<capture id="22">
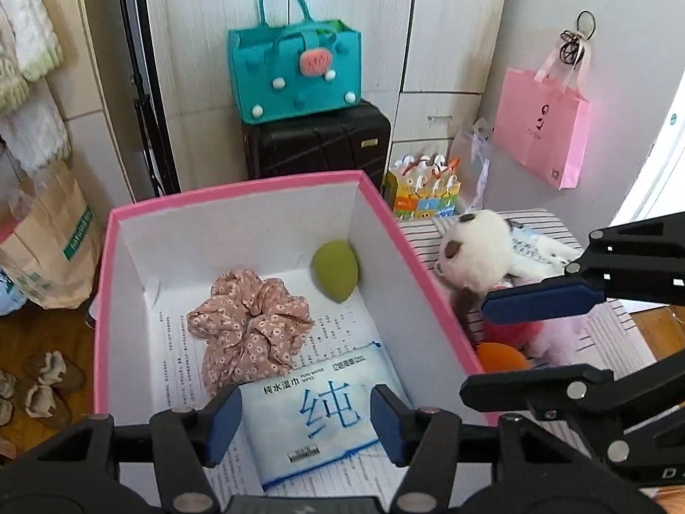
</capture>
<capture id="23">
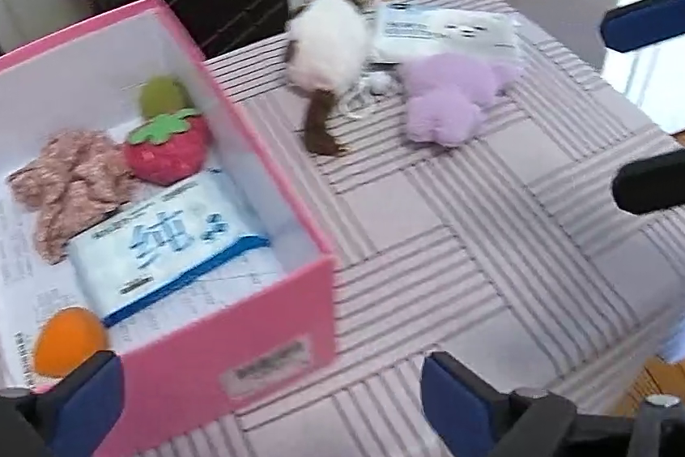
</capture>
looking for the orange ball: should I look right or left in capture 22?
right
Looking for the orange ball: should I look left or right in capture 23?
left
